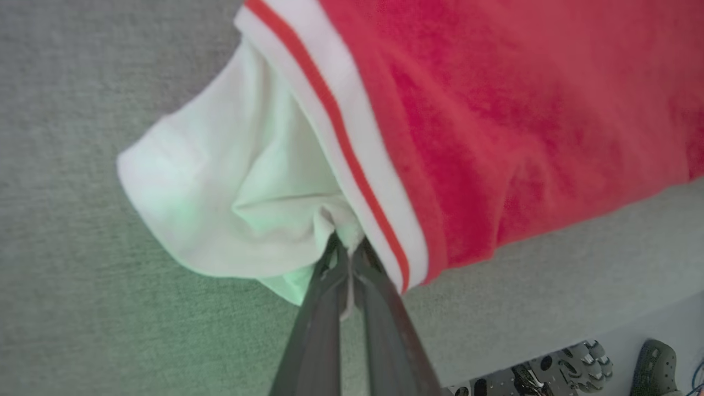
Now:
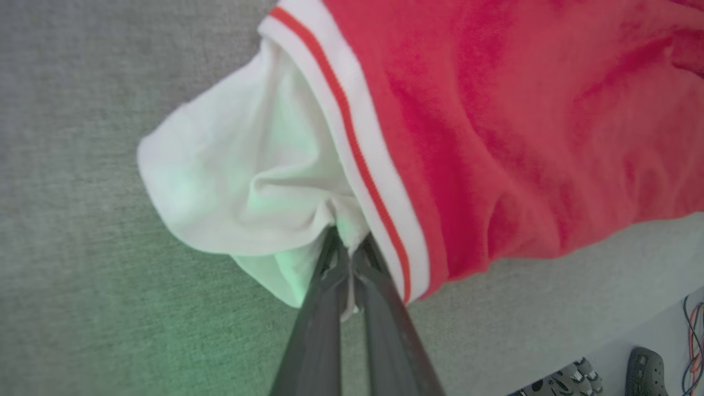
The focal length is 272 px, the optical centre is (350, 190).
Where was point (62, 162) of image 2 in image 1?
[91, 73]
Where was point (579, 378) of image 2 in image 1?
[590, 361]
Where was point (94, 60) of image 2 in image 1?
out of view
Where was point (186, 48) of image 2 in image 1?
out of view
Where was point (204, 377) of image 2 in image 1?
[227, 307]
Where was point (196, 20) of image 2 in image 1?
out of view
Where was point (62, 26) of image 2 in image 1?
out of view
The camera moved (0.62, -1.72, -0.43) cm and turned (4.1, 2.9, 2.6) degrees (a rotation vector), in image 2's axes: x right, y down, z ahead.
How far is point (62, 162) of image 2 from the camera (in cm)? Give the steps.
Match in image 1: (91, 73)
Lens distortion: too large to triangulate
Depth by eye ≈ 7.9 cm
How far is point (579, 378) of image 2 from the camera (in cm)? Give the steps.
Match in image 1: (590, 361)
Lens distortion: too large to triangulate
Depth by eye ≈ 38.5 cm
